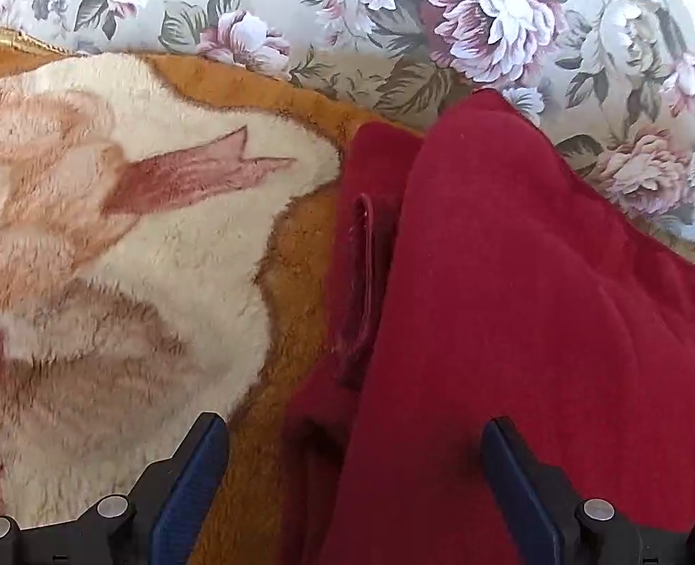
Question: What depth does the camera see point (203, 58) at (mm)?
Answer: 225 mm

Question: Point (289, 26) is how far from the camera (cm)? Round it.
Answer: 22 cm

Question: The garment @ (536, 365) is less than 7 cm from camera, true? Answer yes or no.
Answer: no

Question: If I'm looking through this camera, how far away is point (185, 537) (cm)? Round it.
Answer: 8 cm

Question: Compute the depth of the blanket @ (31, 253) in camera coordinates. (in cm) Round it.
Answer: 14 cm

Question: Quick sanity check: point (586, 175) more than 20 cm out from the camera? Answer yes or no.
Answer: yes

